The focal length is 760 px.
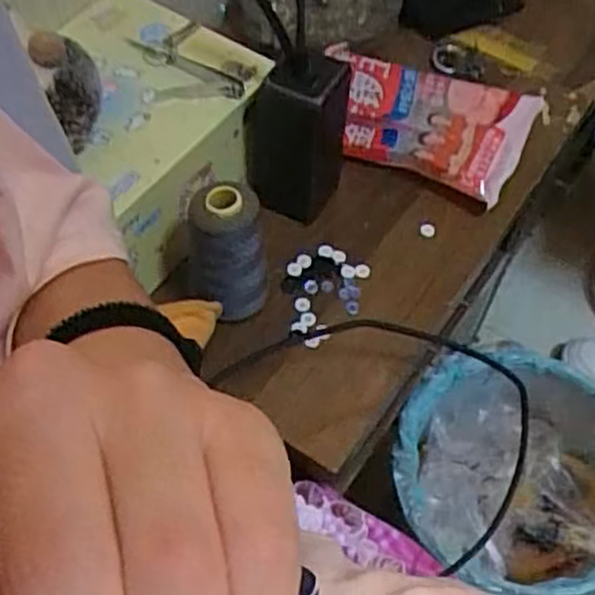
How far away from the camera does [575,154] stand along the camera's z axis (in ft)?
3.50

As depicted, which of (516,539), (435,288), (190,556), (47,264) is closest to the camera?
(190,556)

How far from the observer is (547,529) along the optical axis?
73.5cm

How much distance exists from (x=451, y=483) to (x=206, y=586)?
27.38 inches

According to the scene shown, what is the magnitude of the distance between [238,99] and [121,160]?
9.4 centimetres

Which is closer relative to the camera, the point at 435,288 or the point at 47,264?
the point at 47,264

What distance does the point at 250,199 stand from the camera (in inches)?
19.96

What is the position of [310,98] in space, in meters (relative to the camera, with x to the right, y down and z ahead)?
(0.009, -0.131, 0.502)

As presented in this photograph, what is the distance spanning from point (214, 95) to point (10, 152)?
0.20 metres

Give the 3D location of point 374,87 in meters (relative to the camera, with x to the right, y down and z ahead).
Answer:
(0.064, -0.175, 0.637)

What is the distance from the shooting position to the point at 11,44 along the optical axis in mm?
357

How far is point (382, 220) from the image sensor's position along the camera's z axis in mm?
627

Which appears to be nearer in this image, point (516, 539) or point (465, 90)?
point (465, 90)

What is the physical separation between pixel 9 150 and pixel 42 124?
0.093 ft

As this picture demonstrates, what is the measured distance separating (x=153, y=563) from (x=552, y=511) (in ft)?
2.25

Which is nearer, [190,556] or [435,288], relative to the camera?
[190,556]

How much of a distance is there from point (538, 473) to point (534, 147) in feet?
1.02

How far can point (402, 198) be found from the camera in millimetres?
633

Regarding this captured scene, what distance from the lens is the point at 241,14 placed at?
26.94 inches

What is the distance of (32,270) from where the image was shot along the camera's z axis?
319 millimetres

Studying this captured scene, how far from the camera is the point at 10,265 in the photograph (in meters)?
0.31

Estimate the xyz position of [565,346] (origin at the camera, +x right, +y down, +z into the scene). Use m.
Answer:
(0.380, 0.070, 1.066)

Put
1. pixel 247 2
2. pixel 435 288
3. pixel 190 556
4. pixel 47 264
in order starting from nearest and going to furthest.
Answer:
pixel 190 556, pixel 47 264, pixel 435 288, pixel 247 2
